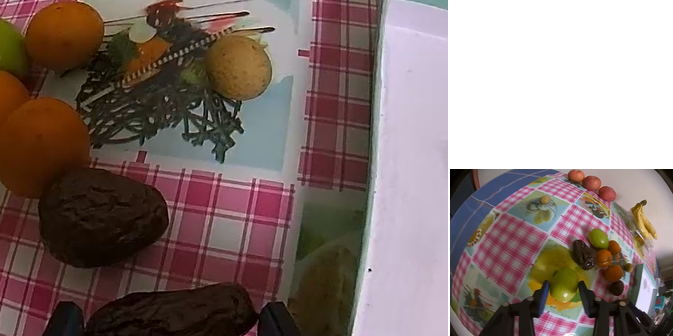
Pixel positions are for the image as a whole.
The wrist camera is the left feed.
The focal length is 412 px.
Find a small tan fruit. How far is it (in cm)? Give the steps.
Location: (237, 66)
Edge pixels: (205, 67), (271, 67)
Span in pixels = 271 − 205 = 66 px
Actual span ≈ 2.5 cm
Depth = focal length × actual span ÷ span in pixels = 412 × 2.5 ÷ 66 = 15.6 cm
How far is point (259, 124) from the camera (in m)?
0.16
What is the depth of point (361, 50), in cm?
15.6
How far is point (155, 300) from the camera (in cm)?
11.8
